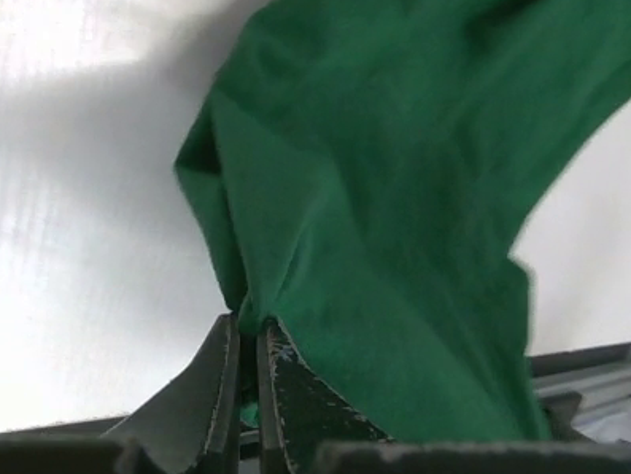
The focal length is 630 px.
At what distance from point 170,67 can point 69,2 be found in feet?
0.139

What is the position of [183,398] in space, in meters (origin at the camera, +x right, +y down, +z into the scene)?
(-0.020, 0.024, 0.090)

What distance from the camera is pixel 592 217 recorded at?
516 mm

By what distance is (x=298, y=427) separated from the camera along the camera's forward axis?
3.13 inches

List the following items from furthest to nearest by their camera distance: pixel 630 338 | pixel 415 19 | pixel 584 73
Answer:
pixel 630 338 > pixel 584 73 > pixel 415 19

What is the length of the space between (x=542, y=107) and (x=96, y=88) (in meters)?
0.278

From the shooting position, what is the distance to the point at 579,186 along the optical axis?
0.479m

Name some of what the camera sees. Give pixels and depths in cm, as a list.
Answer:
- cloth (428,131): 32.9 cm

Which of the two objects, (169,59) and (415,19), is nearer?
(169,59)

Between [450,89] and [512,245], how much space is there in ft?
0.465

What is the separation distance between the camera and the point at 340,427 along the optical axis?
81 millimetres

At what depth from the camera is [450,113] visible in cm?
33.5

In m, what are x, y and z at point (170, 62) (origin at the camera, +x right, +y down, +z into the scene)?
(-0.052, -0.062, 0.221)

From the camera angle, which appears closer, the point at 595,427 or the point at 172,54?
the point at 172,54

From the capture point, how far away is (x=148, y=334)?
0.261m

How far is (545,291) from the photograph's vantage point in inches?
20.39

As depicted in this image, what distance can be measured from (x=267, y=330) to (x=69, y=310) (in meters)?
0.134

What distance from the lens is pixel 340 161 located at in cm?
29.0
